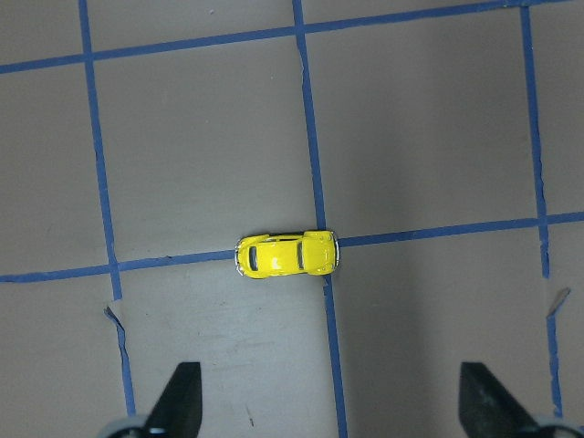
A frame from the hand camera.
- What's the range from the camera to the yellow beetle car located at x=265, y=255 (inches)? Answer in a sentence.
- In camera coordinates, the yellow beetle car located at x=265, y=255 has a depth of 17.2 in.
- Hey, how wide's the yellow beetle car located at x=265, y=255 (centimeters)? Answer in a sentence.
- The yellow beetle car located at x=265, y=255 measures 4.3 cm across.
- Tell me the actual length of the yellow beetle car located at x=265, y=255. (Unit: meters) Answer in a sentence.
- Measured end to end, the yellow beetle car located at x=265, y=255 is approximately 0.111 m.
